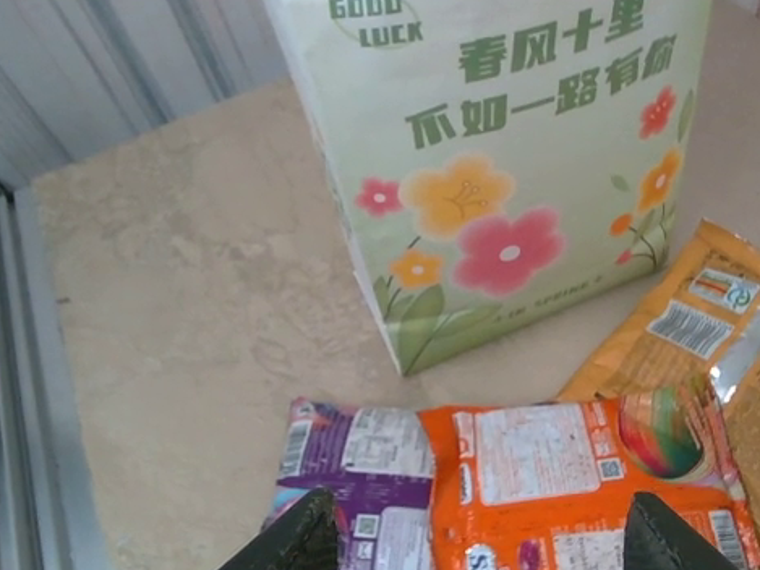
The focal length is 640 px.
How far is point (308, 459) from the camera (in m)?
0.362
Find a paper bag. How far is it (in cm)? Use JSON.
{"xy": [493, 73], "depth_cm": 26.3}
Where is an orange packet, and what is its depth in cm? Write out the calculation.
Pixel: (537, 481)
Opposite edges: (433, 542), (745, 505)
Apparent size = √((745 − 433)² + (542 − 505)²) = 314 px
True size ≈ 16.2 cm
Distance = focal length × true size / apparent size = 640 × 16.2 / 314 = 33.0 cm
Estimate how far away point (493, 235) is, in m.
0.341
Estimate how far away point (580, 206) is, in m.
0.347
